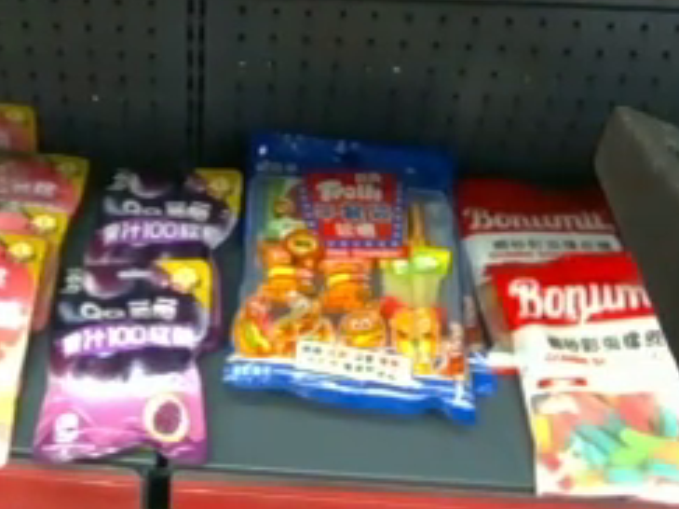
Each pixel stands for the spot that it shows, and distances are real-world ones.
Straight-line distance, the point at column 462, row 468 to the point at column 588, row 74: 32.4 centimetres.
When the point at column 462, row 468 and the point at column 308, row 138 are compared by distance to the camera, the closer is the point at column 462, row 468.
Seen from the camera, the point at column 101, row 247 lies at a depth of 67.0 centimetres.
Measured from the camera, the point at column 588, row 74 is 73.1 centimetres away.
